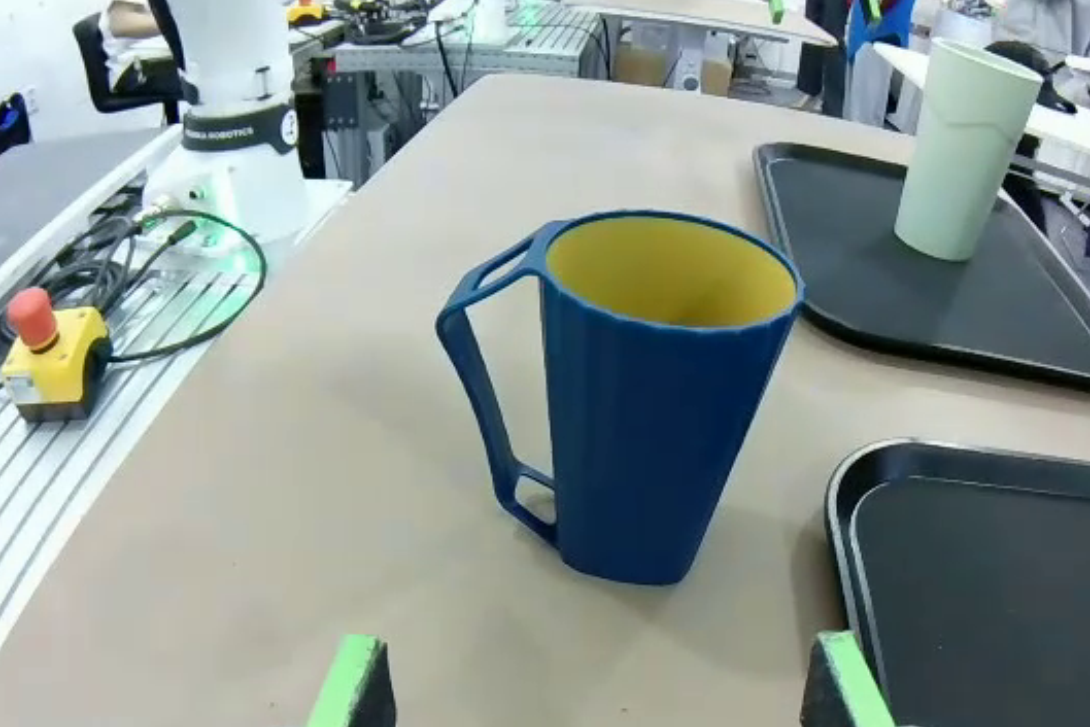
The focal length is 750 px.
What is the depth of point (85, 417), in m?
0.504
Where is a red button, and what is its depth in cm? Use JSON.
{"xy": [31, 318], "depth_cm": 44.1}
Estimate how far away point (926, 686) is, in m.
0.241
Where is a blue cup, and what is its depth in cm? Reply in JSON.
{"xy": [687, 349], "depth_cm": 19.2}
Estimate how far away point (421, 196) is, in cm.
52.0
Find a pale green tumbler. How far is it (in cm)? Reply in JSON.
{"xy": [979, 95], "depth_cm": 43.3}
